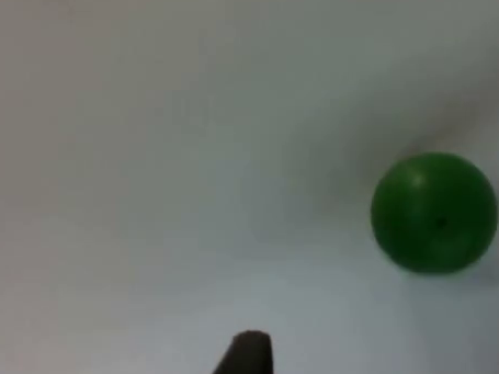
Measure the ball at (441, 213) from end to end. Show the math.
Physical span: about 4.2 cm
Opposite edges: (371, 213), (497, 213)
Apparent span = 497 - 371 = 126 px
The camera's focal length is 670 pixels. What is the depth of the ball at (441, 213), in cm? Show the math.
Distance from the camera = focal length * physical span / apparent span = 670 * 4.2 / 126 = 22.3 cm
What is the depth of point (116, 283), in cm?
25.6
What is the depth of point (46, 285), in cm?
25.6
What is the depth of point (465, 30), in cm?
26.1
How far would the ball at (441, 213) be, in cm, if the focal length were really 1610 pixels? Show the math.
Distance from the camera = focal length * physical span / apparent span = 1610 * 4.2 / 126 = 53.7 cm
